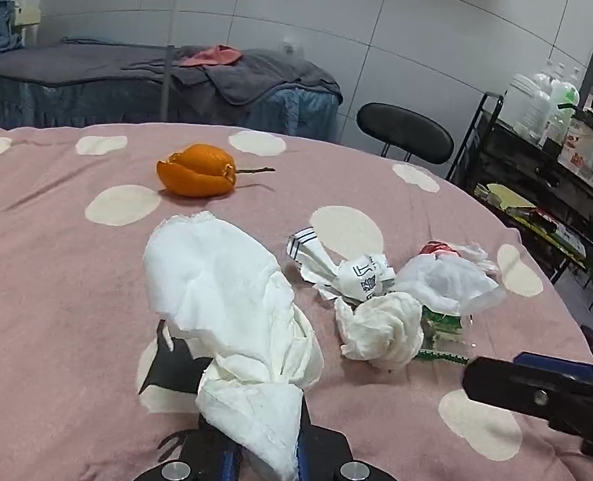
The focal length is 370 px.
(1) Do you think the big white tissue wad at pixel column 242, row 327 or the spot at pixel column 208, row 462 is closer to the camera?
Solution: the spot at pixel column 208, row 462
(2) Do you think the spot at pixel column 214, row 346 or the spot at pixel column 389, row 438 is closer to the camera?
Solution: the spot at pixel column 214, row 346
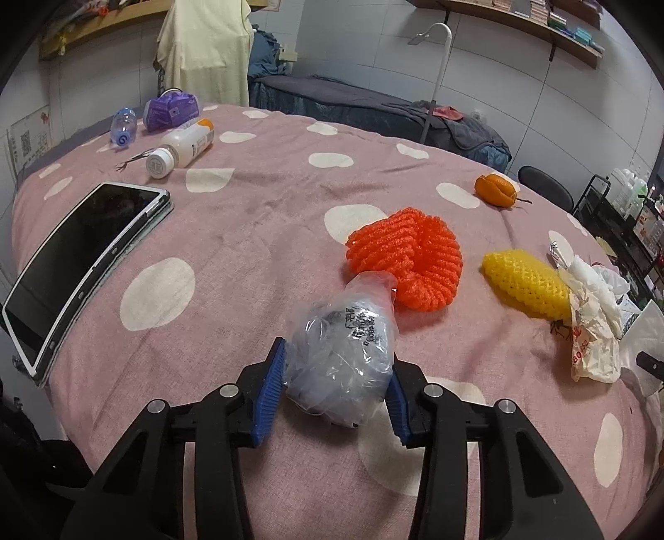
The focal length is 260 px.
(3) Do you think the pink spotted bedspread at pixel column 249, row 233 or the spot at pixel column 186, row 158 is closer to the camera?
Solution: the pink spotted bedspread at pixel column 249, row 233
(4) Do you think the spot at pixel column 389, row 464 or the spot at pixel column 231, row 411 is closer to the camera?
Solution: the spot at pixel column 231, row 411
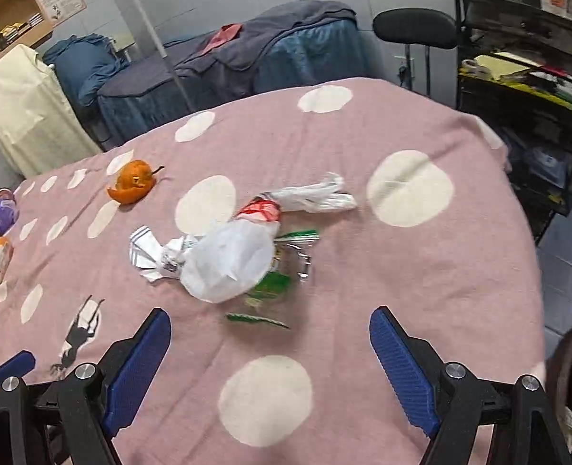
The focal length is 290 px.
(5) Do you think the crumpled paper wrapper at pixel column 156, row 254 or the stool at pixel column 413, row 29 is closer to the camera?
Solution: the crumpled paper wrapper
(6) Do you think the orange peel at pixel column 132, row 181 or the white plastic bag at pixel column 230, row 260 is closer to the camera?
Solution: the white plastic bag
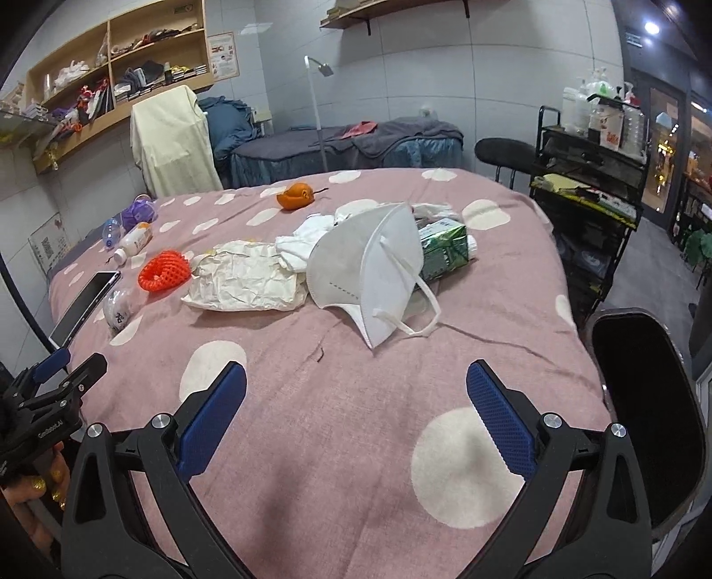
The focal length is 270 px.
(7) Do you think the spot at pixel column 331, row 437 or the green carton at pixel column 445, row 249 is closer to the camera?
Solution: the spot at pixel column 331, row 437
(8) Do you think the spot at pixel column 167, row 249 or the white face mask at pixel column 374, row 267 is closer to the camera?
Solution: the white face mask at pixel column 374, row 267
